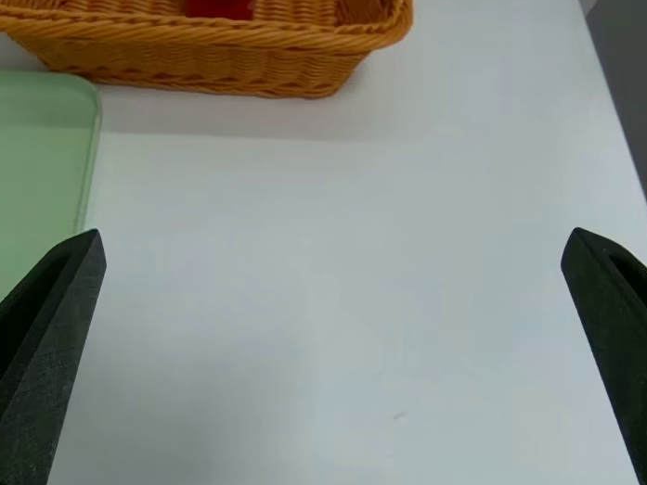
The surface at <37, 44> sits 39 centimetres from the camera.
Along the optical axis, the surface at <425, 186> is offset behind the surface at <42, 443> by 35 centimetres.
The surface at <37, 44> and the surface at <591, 170> are 40 centimetres apart.
Between the surface at <346, 417> and the surface at <591, 170>, the one that lies farther from the camera is the surface at <591, 170>.
